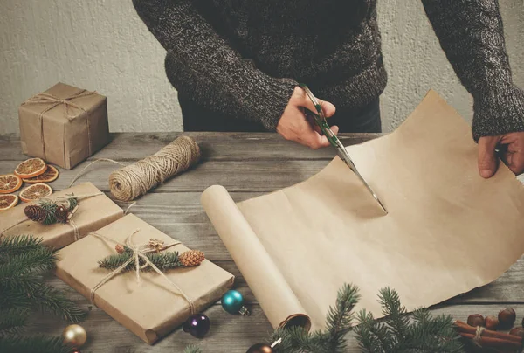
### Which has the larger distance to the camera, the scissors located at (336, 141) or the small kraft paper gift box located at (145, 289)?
the scissors

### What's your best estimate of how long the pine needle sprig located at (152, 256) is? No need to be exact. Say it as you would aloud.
one hundred nine millimetres

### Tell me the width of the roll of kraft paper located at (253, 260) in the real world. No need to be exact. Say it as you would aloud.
forty-three millimetres

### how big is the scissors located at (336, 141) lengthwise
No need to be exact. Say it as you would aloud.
two hundred forty-one millimetres

